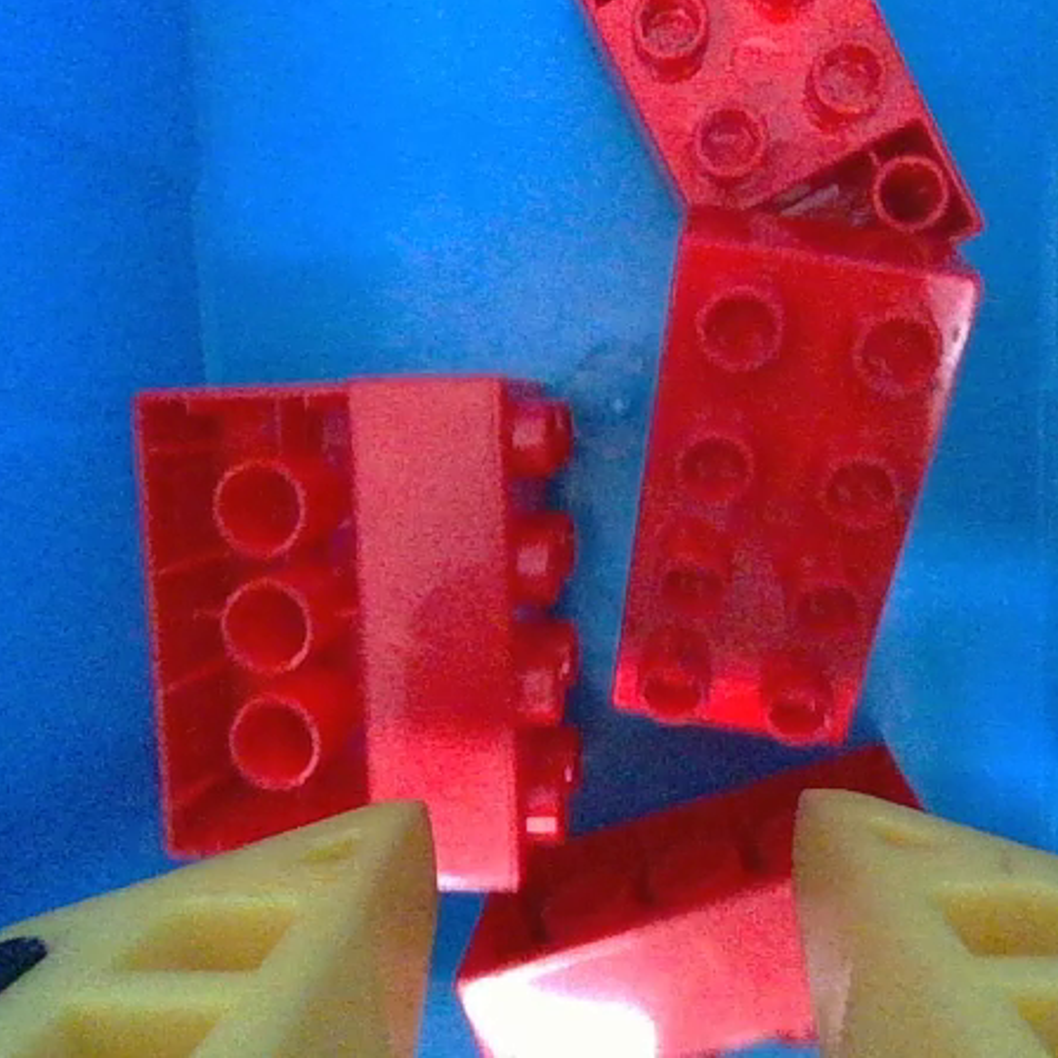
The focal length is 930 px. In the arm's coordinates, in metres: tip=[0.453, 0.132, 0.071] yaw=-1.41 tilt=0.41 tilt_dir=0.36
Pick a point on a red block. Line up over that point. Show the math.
Red block: pixel (747, 41)
Spot straight below the gripper: (642, 708)
Error right in the picture ≈ 0.016 m
Error up in the picture ≈ 0.091 m
Picture right, in the arm's axes = (cos(yaw), sin(yaw)) = (cos(-1.41), sin(-1.41)) = (0.160, -0.987)
Picture up, in the arm's axes = (-sin(yaw), cos(yaw)) = (0.987, 0.160)
Move = error right × picture right + error up × picture up = 0.016 × (0.160, -0.987) + 0.091 × (0.987, 0.160) = (0.092, -0.001) m
Goal = tip + move = (0.453, 0.132) + (0.092, -0.001) = (0.545, 0.131) m
Length of the move = √(0.092² + (-0.001)²) = 0.092 m
Already lined up (within 0.02 m)? 0.092 ≥ 0.02, so no
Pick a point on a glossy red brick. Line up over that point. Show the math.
Glossy red brick: pixel (815, 336)
Spot straight below the gripper: (642, 708)
Error right in the picture ≈ 0.021 m
Error up in the picture ≈ 0.051 m
Picture right, in the arm's axes = (cos(yaw), sin(yaw)) = (cos(-1.41), sin(-1.41)) = (0.160, -0.987)
Picture up, in the arm's axes = (-sin(yaw), cos(yaw)) = (0.987, 0.160)
Move = error right × picture right + error up × picture up = 0.021 × (0.160, -0.987) + 0.051 × (0.987, 0.160) = (0.054, -0.013) m
Goal = tip + move = (0.453, 0.132) + (0.054, -0.013) = (0.507, 0.119) m
Length of the move = √(0.054² + (-0.013)²) = 0.056 m
Already lined up (within 0.02 m)? 0.056 ≥ 0.02, so no
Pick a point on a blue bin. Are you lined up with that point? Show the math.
Blue bin: pixel (237, 149)
Spot straight below the gripper: (642, 708)
Error right in the picture ≈ -0.060 m
Error up in the picture ≈ 0.087 m
Picture right, in the arm's axes = (cos(yaw), sin(yaw)) = (cos(-1.41), sin(-1.41)) = (0.160, -0.987)
Picture up, in the arm's axes = (-sin(yaw), cos(yaw)) = (0.987, 0.160)
Move = error right × picture right + error up × picture up = -0.060 × (0.160, -0.987) + 0.087 × (0.987, 0.160) = (0.076, 0.073) m
Goal = tip + move = (0.453, 0.132) + (0.076, 0.073) = (0.529, 0.205) m
Length of the move = √(0.076² + 0.073²) = 0.105 m
Lined up (within 0.02 m)? 0.105 ≥ 0.02, so no
